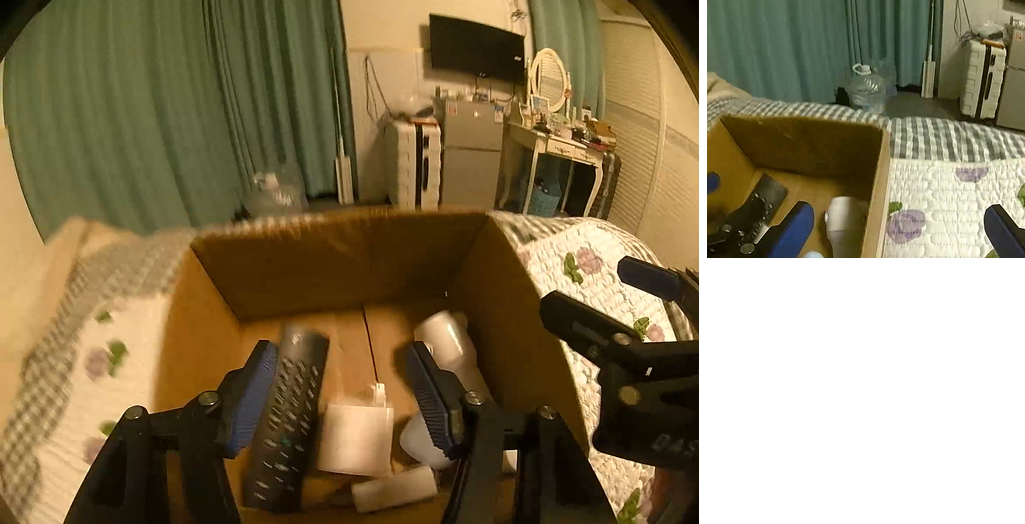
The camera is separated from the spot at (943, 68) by 1.80 m.
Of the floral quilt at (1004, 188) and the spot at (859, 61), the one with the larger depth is the spot at (859, 61).
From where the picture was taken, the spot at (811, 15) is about 1.47 m away.
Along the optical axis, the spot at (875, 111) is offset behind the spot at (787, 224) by 1.46 m.
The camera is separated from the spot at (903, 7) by 1.67 m.
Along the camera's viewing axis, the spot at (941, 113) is 1.72 m out.
